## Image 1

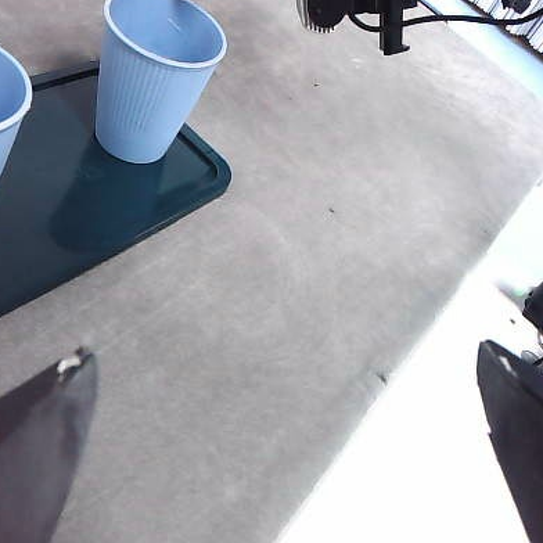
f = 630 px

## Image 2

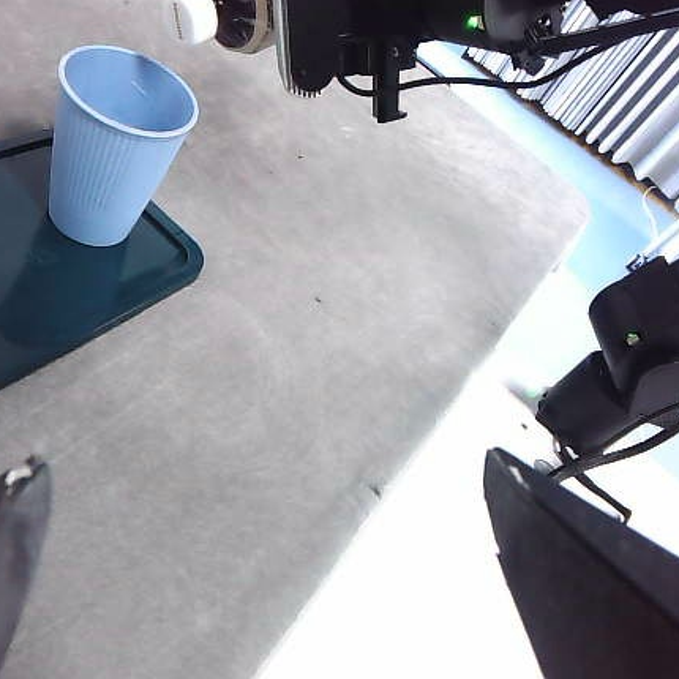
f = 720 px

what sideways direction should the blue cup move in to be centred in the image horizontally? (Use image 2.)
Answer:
right
